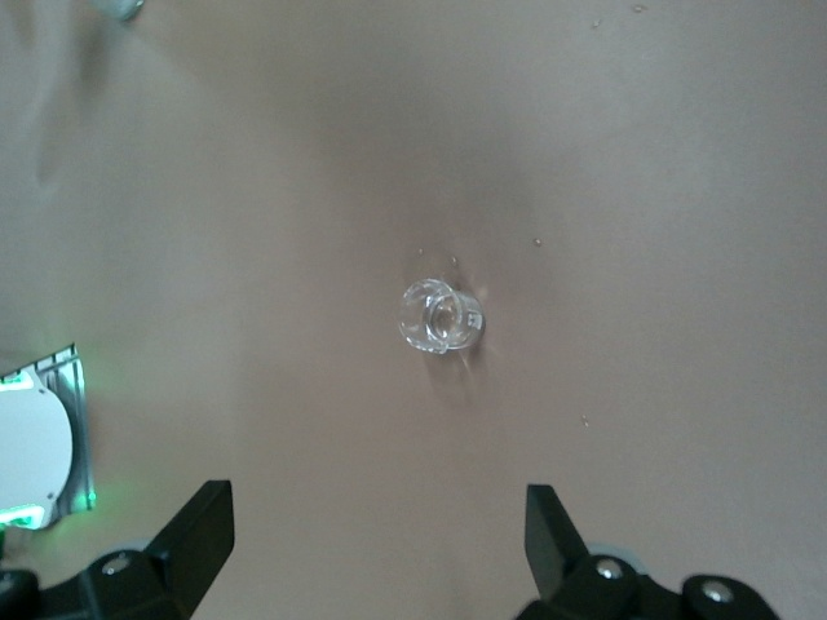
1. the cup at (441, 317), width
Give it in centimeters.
7.0
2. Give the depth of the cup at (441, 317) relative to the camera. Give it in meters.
0.396
